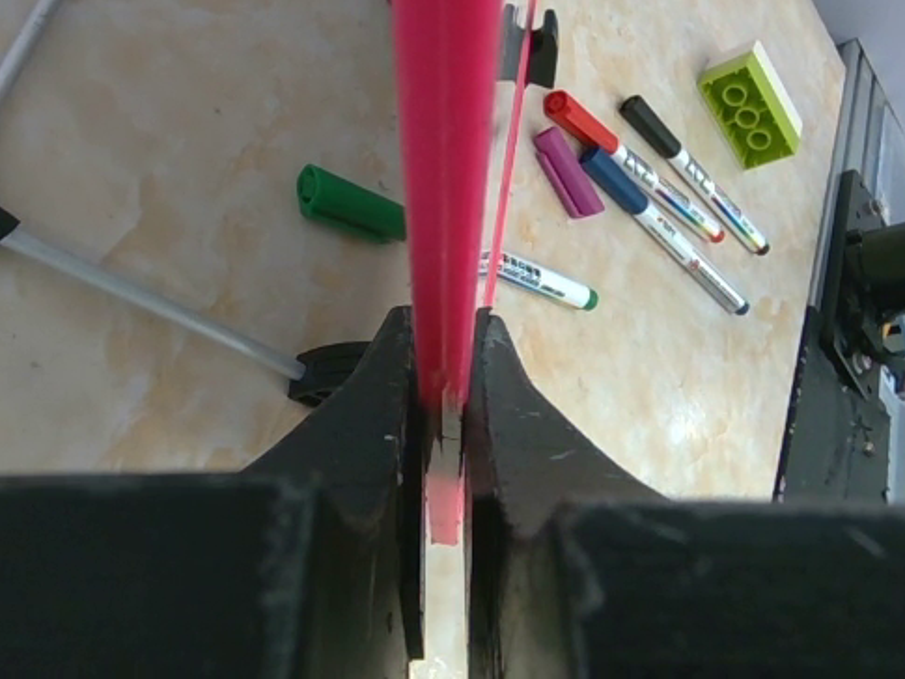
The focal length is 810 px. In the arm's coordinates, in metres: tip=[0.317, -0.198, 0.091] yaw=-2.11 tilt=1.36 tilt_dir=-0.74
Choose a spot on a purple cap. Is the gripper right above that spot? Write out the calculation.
Purple cap: at (558, 161)
Where the gripper would land: (223, 402)
Offset right in the picture ≈ 0.140 m
Offset up in the picture ≈ 0.120 m
Picture right, in the arm's axes = (cos(yaw), sin(yaw)) = (cos(-2.11), sin(-2.11)) = (-0.513, -0.858)
Picture up, in the arm's axes = (-sin(yaw), cos(yaw)) = (0.858, -0.513)
Move = offset right * picture right + offset up * picture up = 0.140 * (-0.513, -0.858) + 0.120 * (0.858, -0.513) = (0.031, -0.182) m
New position = tip + move = (0.317, -0.198) + (0.031, -0.182) = (0.348, -0.380) m
Distance to move = sqrt(0.031^2 + (-0.182)^2) = 0.185 m
Lined up (within 0.02 m)? 0.185 >= 0.02, so no
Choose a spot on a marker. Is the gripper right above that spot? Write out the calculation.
Marker: at (564, 110)
Where the gripper would land: (223, 402)
Offset right in the picture ≈ 0.143 m
Offset up in the picture ≈ 0.144 m
Picture right, in the arm's axes = (cos(yaw), sin(yaw)) = (cos(-2.11), sin(-2.11)) = (-0.513, -0.858)
Picture up, in the arm's axes = (-sin(yaw), cos(yaw)) = (0.858, -0.513)
Move = offset right * picture right + offset up * picture up = 0.143 * (-0.513, -0.858) + 0.144 * (0.858, -0.513) = (0.050, -0.197) m
New position = tip + move = (0.317, -0.198) + (0.050, -0.197) = (0.367, -0.395) m
Distance to move = sqrt(0.050^2 + (-0.197)^2) = 0.203 m
Lined up (within 0.02 m)? 0.203 >= 0.02, so no
